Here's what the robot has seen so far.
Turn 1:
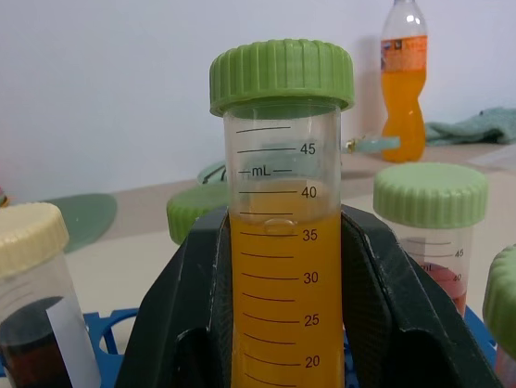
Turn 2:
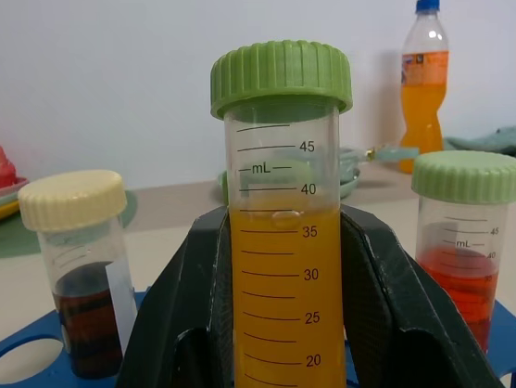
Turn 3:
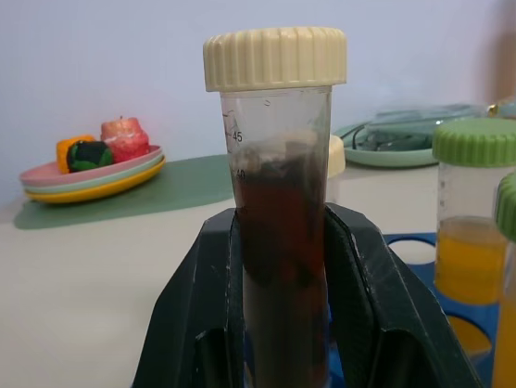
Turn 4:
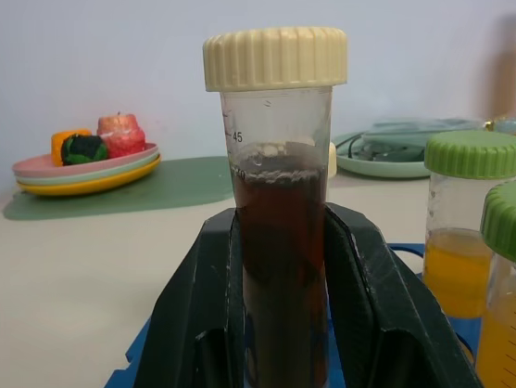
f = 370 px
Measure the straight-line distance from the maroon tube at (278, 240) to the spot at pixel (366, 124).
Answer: 57.7 cm.
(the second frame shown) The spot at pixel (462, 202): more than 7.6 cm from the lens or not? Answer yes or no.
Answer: Yes.
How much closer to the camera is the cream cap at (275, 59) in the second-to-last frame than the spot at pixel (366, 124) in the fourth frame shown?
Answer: 54.9 cm.
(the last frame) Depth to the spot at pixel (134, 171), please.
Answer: 49.8 cm.
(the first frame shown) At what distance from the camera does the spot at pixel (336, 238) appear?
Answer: 9.4 cm.
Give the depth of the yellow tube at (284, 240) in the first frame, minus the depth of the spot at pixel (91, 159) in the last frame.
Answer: -41.0 cm.
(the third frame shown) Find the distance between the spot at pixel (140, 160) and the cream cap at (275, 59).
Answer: 46.5 cm.
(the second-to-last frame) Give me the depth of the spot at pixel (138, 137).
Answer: 56.8 cm.
